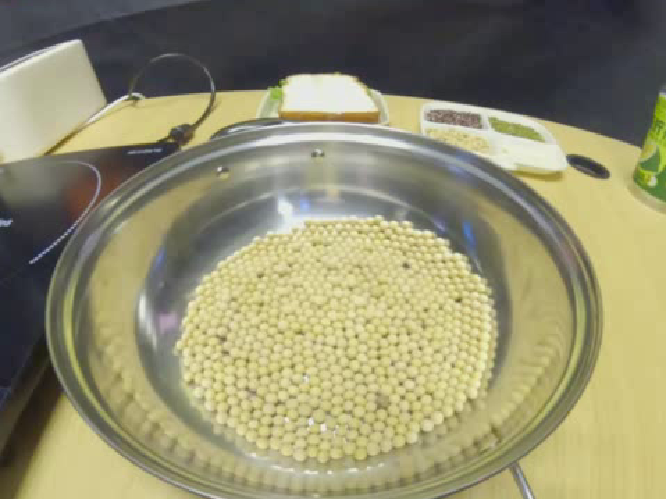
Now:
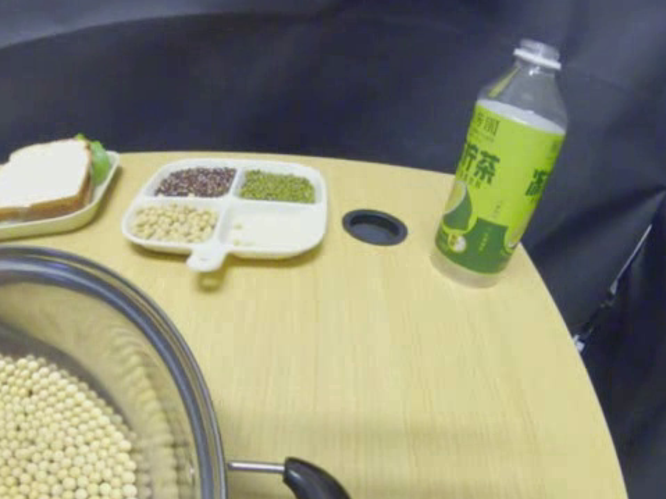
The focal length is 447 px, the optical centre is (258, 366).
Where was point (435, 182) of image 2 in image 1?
[616, 144]
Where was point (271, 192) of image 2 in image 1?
[514, 132]
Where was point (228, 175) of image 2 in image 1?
[476, 117]
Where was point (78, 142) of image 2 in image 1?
[346, 77]
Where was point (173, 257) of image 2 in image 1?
hidden
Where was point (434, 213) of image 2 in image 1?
[628, 161]
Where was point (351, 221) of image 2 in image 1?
[571, 160]
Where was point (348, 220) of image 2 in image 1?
[569, 159]
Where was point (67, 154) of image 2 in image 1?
[343, 84]
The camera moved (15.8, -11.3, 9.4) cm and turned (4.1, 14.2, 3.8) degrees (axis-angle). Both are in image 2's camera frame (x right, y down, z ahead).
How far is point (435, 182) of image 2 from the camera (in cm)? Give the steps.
Same point in image 1: (616, 144)
Lens distortion: too large to triangulate
Estimated depth ≈ 42.2 cm
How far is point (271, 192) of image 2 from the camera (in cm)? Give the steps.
Same point in image 1: (514, 132)
Lens distortion: too large to triangulate
Estimated depth ≈ 36.4 cm
